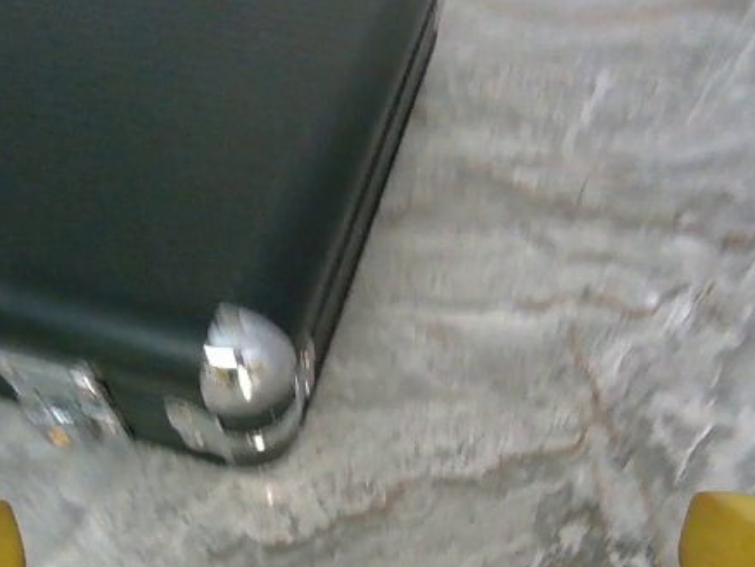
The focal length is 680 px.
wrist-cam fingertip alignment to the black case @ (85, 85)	Left 0.071m, up 0.041m
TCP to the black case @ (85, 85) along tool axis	0.117m
